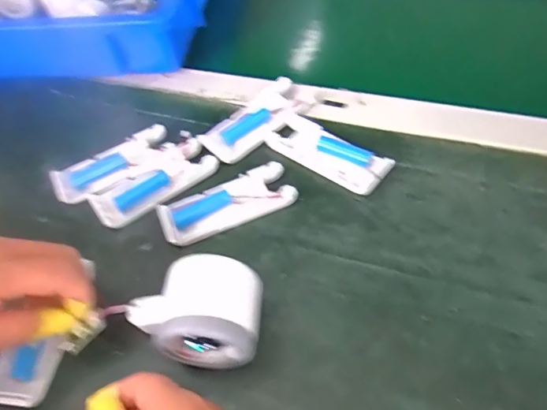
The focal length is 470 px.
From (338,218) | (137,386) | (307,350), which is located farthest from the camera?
(338,218)

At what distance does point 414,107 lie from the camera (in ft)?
1.38

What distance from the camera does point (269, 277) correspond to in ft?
1.12

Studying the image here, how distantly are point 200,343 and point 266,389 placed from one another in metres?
0.05

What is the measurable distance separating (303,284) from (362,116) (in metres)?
0.18

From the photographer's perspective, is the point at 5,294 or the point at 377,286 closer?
the point at 5,294

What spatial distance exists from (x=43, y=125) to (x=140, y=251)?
0.21 meters

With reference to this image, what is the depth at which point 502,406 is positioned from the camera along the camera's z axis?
0.897ft

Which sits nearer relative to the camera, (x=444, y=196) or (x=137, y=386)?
(x=137, y=386)

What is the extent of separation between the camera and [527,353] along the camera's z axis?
0.946 feet

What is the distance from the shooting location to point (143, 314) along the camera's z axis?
0.31 meters

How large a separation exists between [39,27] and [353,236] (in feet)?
1.14

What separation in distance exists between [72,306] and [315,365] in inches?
6.34

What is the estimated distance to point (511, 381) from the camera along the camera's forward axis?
28.0 centimetres

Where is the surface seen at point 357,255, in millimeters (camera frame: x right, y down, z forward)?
(62, 37, 346)

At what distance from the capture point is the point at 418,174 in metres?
0.38

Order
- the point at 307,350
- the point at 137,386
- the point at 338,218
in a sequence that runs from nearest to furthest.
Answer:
the point at 137,386
the point at 307,350
the point at 338,218

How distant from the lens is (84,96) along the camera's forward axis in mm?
488

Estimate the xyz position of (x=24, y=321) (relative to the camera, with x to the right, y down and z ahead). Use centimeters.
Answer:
(-15.5, 7.2, 28.8)

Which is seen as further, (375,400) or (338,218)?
(338,218)

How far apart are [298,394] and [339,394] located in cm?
2.5

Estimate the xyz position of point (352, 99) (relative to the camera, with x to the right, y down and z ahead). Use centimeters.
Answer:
(7.6, -10.0, 44.4)

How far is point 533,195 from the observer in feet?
1.18
